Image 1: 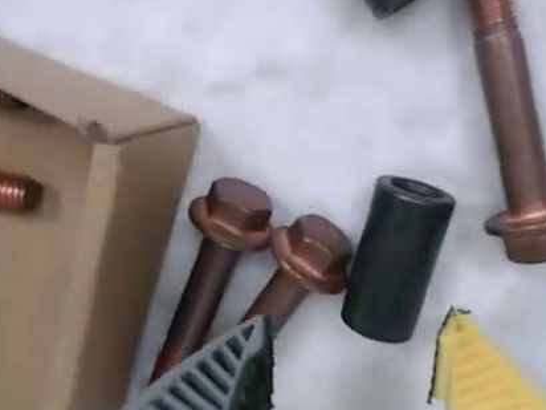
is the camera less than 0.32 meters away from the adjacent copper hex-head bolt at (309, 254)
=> yes
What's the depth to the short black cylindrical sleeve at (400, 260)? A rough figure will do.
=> 0.14 meters
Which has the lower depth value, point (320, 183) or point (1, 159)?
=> point (320, 183)
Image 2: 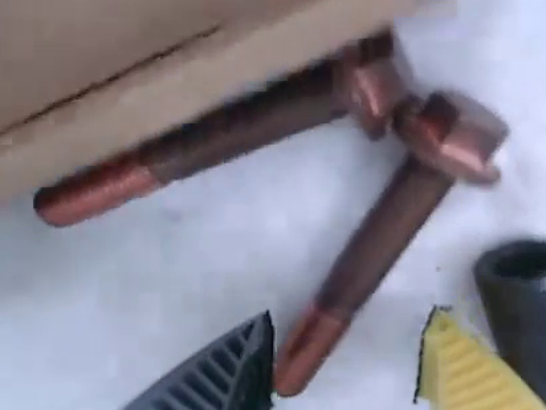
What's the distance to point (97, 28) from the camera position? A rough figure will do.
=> 0.11 meters
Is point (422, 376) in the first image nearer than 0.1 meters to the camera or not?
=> no
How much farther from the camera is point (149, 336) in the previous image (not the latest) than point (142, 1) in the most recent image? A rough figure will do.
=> 0.07 meters
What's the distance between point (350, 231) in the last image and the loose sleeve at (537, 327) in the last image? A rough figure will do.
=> 0.04 meters
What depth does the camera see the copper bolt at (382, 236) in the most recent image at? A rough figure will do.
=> 0.12 meters
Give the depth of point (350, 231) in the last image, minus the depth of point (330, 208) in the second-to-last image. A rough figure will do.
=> -0.03 meters
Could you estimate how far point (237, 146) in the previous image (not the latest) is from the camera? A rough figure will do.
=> 0.16 meters
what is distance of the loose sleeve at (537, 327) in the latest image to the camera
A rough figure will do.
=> 0.12 meters
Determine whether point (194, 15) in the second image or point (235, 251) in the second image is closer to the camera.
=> point (194, 15) in the second image
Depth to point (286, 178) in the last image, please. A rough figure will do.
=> 0.13 meters
